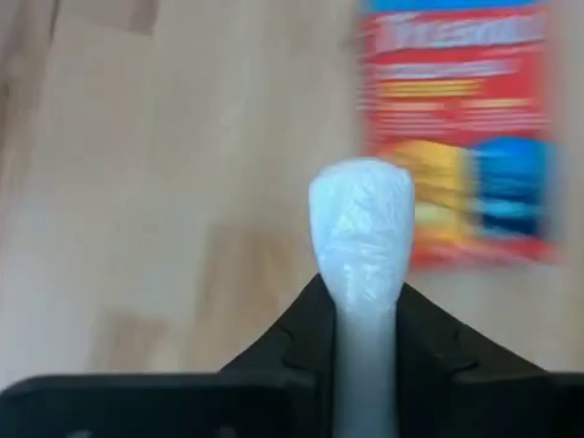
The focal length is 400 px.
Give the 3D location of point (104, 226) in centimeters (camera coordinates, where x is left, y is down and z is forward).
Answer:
(8.9, 0.4, 19.3)

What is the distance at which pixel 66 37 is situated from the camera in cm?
19.5

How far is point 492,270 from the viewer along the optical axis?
19.6cm

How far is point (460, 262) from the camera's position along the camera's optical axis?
0.181 m

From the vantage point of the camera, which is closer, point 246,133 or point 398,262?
point 398,262

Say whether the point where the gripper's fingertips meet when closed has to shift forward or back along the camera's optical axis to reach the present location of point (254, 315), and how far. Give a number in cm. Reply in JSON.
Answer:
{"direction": "forward", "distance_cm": 8.5}

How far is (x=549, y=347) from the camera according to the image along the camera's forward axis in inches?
7.69

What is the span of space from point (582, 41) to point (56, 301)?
29.9 centimetres

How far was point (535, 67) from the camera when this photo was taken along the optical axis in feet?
0.549

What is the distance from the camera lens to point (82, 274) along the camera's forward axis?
0.630 feet

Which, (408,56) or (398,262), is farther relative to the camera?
(408,56)

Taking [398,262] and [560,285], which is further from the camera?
[560,285]

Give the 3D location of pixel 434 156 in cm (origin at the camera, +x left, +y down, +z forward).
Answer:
(-6.7, -2.9, 18.0)

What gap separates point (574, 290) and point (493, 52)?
0.130m

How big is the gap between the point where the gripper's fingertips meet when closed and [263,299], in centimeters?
9.3

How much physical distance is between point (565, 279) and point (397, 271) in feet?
0.535

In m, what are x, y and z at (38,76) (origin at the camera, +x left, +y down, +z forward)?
(0.119, -0.067, 0.194)

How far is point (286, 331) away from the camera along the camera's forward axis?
0.237 feet

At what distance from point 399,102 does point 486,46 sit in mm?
45

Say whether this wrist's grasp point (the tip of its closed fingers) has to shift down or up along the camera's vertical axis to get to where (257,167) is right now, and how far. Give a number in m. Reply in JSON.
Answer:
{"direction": "up", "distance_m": 0.045}

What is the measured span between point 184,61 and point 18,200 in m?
0.101

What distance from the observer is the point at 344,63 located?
0.198 meters

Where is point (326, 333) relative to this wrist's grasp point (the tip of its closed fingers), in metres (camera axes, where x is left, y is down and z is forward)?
(0.012, 0.001, -0.037)

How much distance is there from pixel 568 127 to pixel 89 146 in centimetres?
24.5

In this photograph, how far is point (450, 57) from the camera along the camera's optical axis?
0.569ft
